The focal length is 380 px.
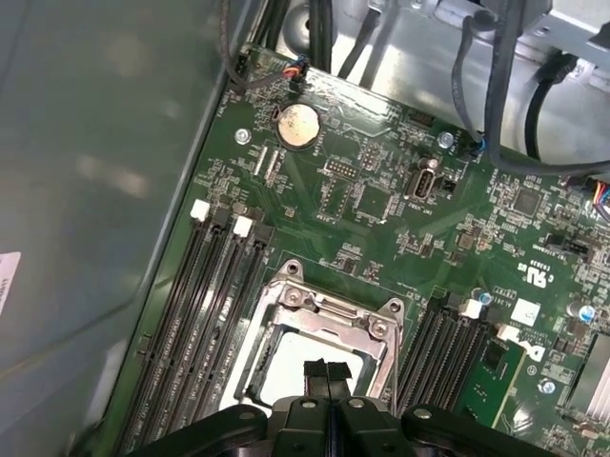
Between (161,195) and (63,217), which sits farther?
(161,195)

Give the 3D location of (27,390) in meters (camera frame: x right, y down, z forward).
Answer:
(-0.084, 0.048, 0.113)

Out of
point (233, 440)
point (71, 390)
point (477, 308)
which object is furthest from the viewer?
point (477, 308)

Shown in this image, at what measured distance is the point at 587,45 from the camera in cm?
11.4

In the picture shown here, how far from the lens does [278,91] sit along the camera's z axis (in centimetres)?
18.7

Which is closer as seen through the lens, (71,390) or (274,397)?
(71,390)

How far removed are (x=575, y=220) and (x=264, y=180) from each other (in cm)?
16.4

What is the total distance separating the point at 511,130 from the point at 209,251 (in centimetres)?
17.6

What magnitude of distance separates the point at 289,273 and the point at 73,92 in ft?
0.418

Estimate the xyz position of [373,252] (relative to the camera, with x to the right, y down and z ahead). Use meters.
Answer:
(0.035, 0.010, 0.194)

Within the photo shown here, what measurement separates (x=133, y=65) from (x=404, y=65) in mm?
148

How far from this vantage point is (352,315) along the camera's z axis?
0.621 ft

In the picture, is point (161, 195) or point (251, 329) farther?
point (251, 329)

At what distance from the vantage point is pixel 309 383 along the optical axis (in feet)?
0.451

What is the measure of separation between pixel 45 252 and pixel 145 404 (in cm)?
12.9

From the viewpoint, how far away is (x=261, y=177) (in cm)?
18.9

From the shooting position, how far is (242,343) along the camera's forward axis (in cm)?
19.2

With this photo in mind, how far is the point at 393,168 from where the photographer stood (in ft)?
0.628

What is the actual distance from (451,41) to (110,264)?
201mm

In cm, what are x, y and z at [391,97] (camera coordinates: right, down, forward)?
(4.7, -7.3, 20.2)

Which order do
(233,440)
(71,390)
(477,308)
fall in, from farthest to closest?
(477,308)
(71,390)
(233,440)

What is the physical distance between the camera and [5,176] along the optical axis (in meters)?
0.074

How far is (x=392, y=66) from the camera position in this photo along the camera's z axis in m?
0.202
